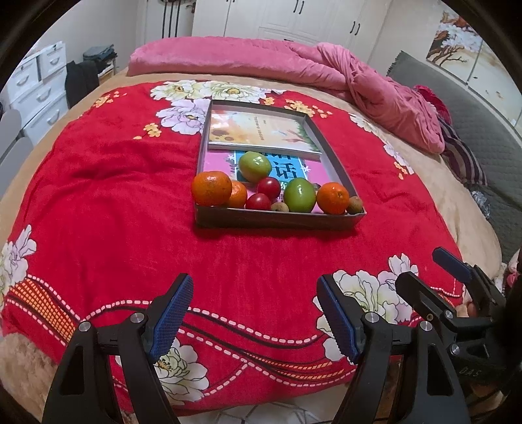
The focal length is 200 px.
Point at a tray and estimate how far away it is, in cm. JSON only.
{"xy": [327, 170], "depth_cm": 34.1}
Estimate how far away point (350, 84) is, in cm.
63.6
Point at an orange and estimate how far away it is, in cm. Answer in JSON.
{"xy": [211, 189], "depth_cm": 18.4}
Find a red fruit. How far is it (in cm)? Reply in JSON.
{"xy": [258, 202], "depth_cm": 23.2}
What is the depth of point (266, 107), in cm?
39.9
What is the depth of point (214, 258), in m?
0.21
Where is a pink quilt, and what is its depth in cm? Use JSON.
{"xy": [327, 67], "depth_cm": 65.1}
